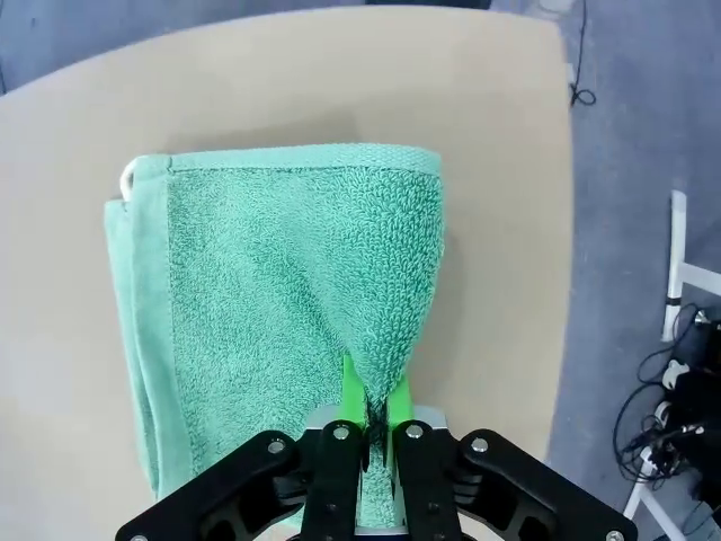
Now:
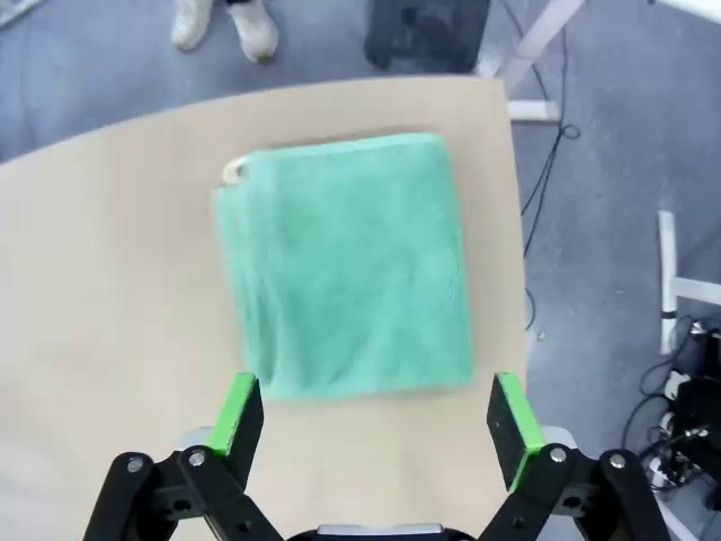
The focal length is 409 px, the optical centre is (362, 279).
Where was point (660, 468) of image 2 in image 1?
[651, 457]
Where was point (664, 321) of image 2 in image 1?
[668, 307]
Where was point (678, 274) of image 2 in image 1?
[686, 260]
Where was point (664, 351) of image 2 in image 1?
[665, 338]
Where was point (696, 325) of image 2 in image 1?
[700, 313]
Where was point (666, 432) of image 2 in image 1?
[660, 421]
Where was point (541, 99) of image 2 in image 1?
hidden
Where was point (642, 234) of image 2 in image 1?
[653, 214]
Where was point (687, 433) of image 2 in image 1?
[684, 428]
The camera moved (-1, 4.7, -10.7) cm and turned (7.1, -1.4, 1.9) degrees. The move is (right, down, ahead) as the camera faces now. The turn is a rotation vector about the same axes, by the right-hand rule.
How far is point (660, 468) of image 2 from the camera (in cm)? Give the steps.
Match in image 1: (651, 457)
Lens distortion: too large to triangulate
Depth by eye ~ 115.5 cm
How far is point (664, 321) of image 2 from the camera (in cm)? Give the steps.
Match in image 1: (668, 307)
Lens distortion: too large to triangulate
Depth by eye ~ 115.4 cm
